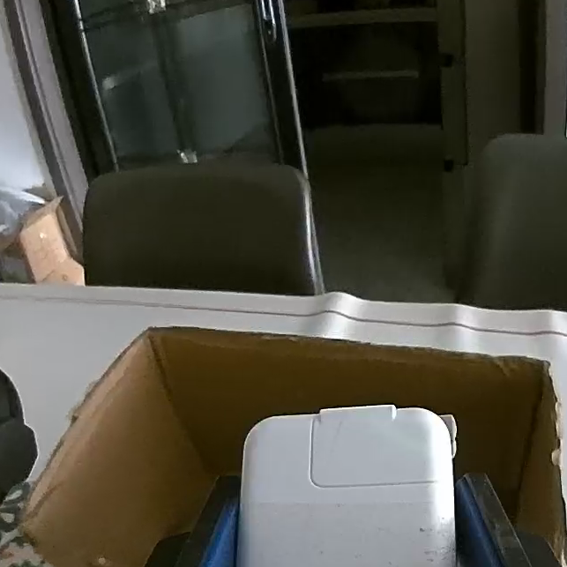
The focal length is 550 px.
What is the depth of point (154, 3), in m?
1.247
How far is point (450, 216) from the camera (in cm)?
166.5
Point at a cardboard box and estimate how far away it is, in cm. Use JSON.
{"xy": [26, 257], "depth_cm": 157.5}
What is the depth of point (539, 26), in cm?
107.6
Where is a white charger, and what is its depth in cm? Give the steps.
Position in the image: (344, 491)
Edges: (240, 515), (454, 515)
Apparent size = 454 - 240 = 214 px
Real size: about 4.0 cm
Depth = focal length * real size / apparent size = 550 * 4.0 / 214 = 10.3 cm
